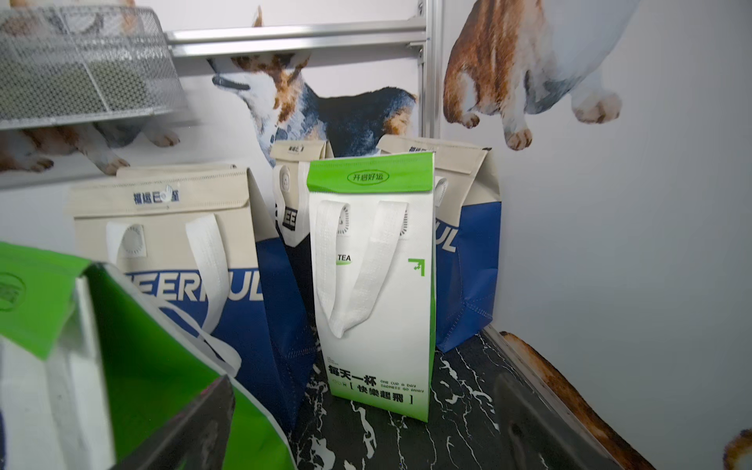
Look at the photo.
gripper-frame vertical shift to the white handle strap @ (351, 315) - 3.6 in down.
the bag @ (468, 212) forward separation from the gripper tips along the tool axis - 9.3 in.
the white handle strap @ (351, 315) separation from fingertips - 6.5 in.
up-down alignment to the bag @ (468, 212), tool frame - 1.1 in down.
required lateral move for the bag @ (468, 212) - Right.
